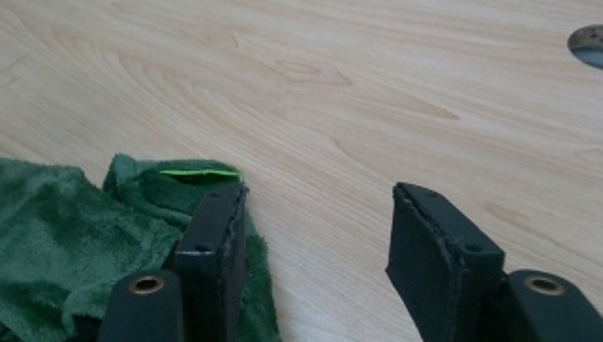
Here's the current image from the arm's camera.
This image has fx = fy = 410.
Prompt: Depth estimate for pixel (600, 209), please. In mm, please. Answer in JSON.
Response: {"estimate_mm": 203}

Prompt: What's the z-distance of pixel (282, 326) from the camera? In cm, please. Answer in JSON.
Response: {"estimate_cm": 18.2}

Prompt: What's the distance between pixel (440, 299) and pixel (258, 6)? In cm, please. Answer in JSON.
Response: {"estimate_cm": 32.4}

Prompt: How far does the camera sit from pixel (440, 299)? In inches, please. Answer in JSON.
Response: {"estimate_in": 3.1}

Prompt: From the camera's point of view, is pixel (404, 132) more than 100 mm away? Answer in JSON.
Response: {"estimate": true}

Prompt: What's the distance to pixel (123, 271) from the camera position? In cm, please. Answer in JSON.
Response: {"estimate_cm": 16.3}

